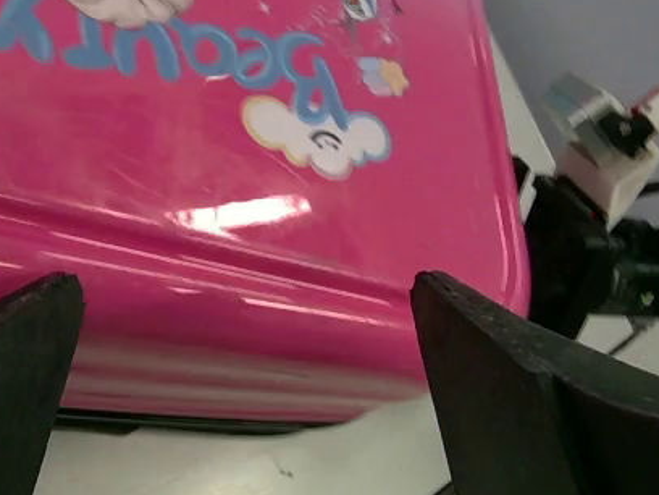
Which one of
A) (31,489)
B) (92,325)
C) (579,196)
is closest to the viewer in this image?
(31,489)

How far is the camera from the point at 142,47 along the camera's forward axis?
0.593ft

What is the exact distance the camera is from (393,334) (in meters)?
0.210

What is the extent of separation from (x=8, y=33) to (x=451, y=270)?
0.165 m

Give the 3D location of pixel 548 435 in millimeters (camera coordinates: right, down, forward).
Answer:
(27, 23, 82)

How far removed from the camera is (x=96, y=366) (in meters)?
0.193

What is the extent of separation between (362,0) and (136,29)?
0.112 metres

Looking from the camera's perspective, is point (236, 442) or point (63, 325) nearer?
point (63, 325)

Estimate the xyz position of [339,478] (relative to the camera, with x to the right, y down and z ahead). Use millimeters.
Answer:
(6, 163, 460)

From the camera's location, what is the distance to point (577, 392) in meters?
0.079

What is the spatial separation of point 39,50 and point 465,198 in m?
0.167

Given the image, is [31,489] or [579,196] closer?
[31,489]

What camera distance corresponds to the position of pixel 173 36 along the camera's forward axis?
190mm

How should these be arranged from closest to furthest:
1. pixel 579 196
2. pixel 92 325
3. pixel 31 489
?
pixel 31 489
pixel 92 325
pixel 579 196

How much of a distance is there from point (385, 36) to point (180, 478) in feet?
0.929

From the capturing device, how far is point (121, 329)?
6.44 inches

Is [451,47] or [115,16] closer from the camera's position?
[115,16]

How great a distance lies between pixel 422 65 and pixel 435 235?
8.0 cm

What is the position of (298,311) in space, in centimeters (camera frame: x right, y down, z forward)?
(-1.0, 1.9, 18.9)

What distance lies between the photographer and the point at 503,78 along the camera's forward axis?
821 millimetres

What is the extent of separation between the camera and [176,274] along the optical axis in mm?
167

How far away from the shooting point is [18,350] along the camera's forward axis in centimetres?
11.4

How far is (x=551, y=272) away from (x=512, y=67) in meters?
0.591
